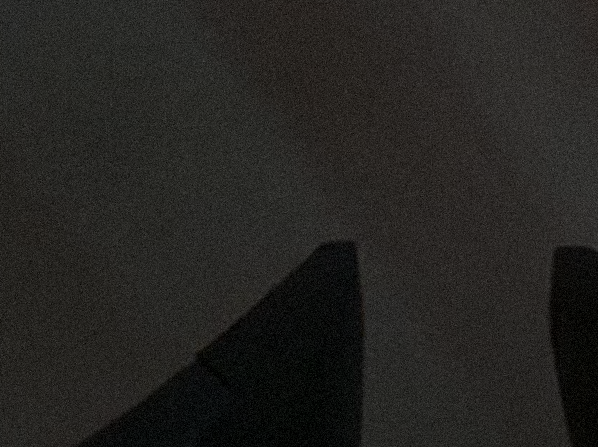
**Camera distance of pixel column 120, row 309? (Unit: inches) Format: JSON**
{"result_in": 7.2}

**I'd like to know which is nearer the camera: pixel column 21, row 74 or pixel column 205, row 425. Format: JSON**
{"result": "pixel column 205, row 425"}

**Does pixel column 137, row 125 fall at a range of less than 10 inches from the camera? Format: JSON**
{"result": true}

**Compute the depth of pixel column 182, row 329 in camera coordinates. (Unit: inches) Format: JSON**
{"result_in": 7.4}

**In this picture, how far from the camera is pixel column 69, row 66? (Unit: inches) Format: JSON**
{"result_in": 6.6}

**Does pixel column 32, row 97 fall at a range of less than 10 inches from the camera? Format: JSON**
{"result": true}

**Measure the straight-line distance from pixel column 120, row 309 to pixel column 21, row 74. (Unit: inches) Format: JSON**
{"result_in": 1.9}

